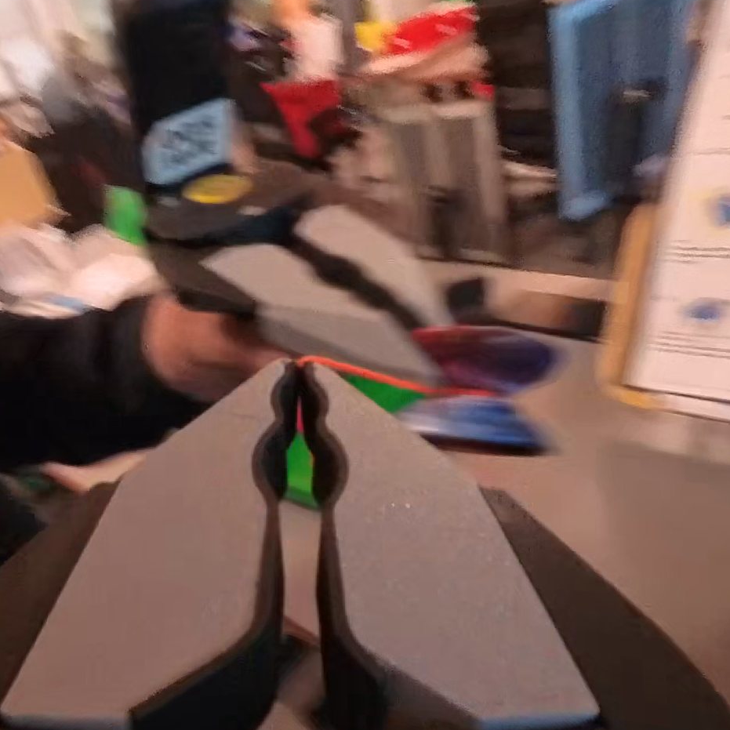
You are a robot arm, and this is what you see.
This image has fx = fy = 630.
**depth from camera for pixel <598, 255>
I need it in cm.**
282.9 cm.

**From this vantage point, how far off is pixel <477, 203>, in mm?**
1272 mm.

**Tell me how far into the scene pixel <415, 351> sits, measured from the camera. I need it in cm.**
20.3 cm.

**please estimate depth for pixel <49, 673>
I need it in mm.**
62 mm.

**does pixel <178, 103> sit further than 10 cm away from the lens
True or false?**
True.

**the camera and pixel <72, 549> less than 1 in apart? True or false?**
False.

